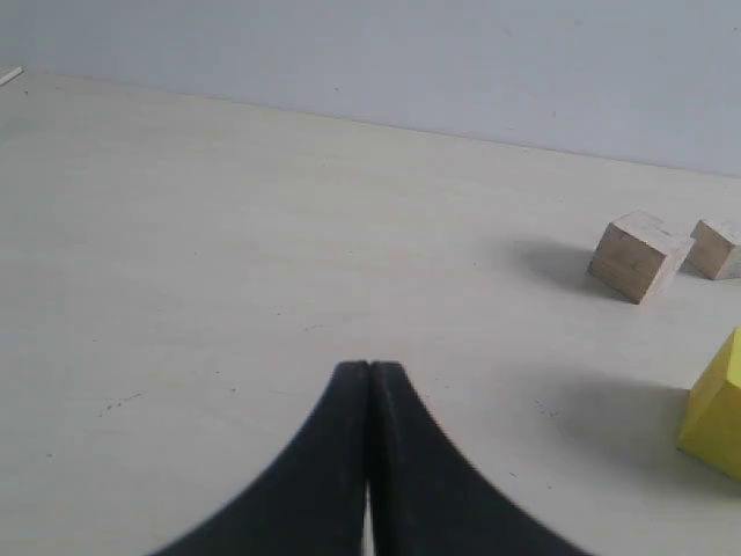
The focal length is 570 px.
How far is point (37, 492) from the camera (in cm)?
26.7
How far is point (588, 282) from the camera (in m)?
0.472
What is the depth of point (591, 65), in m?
0.626
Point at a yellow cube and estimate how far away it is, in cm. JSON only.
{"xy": [711, 428], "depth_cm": 32.6}
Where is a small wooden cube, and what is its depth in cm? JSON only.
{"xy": [639, 255], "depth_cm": 44.5}
